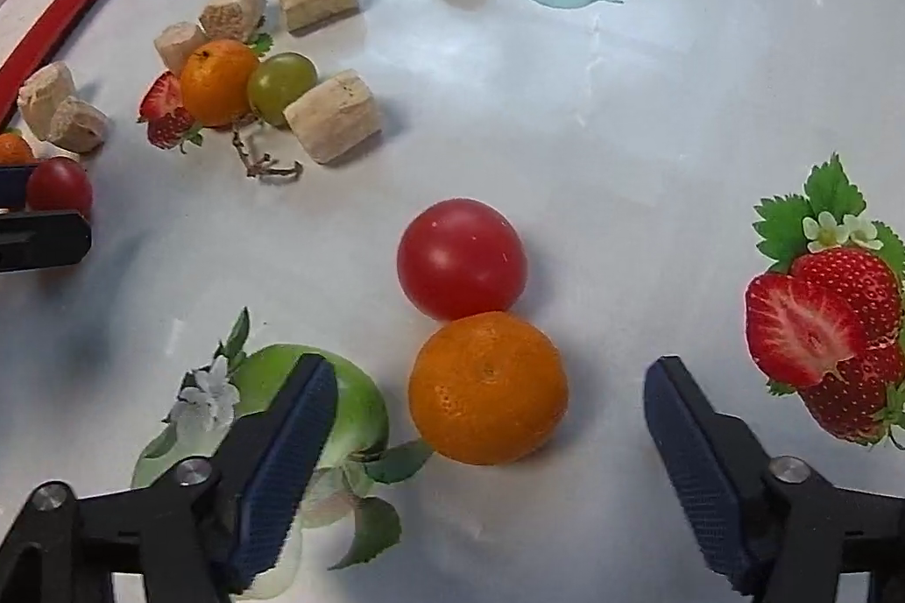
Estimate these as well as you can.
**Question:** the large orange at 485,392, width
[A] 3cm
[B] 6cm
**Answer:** [A]

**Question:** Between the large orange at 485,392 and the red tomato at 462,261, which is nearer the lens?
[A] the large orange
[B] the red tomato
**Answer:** [A]

